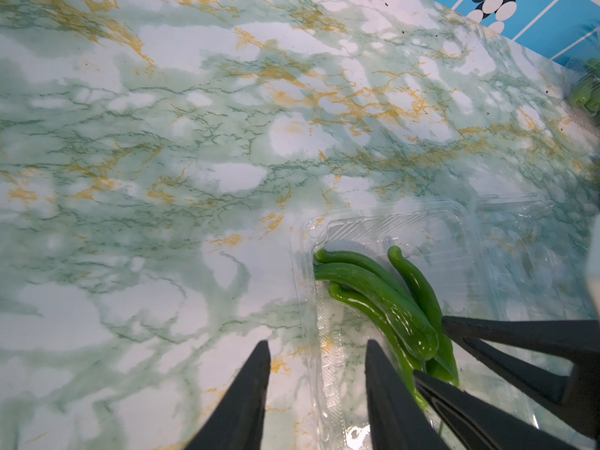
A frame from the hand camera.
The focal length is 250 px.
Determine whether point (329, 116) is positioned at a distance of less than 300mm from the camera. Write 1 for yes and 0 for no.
1
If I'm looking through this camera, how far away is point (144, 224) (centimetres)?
17.5cm
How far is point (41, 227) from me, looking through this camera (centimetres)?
16.0cm
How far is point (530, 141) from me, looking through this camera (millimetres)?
306mm
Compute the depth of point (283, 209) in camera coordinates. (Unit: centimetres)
20.1cm
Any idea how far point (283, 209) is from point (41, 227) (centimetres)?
14.9cm
